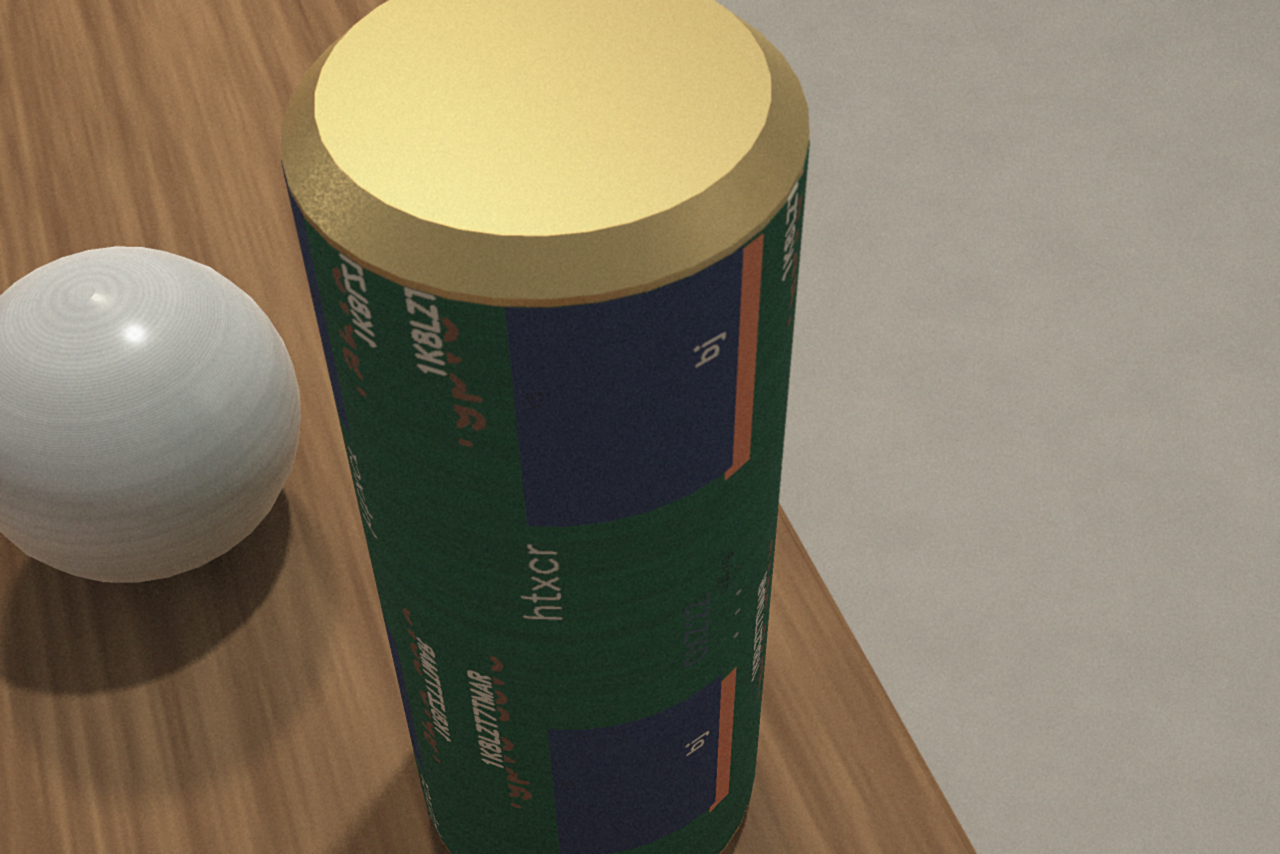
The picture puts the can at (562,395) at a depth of 153 mm.
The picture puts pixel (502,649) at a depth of 187 mm.
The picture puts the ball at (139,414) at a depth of 246 mm.
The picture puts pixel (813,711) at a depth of 265 mm.
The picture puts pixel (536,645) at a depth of 185 mm.
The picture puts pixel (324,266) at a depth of 154 mm.
